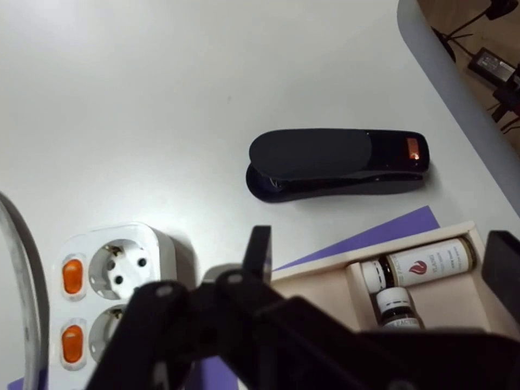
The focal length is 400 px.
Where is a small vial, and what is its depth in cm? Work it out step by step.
Position in the image: (415, 266)
Opposite edges: (364, 278), (473, 252)
Apparent span = √((473 - 364)² + (278 - 252)²) = 112 px
True span ≈ 7.7 cm
Depth = focal length × true span / apparent span = 400 × 7.7 / 112 = 27.5 cm
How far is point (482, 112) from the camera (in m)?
0.335
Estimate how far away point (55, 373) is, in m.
0.244
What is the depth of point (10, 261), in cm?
30.0
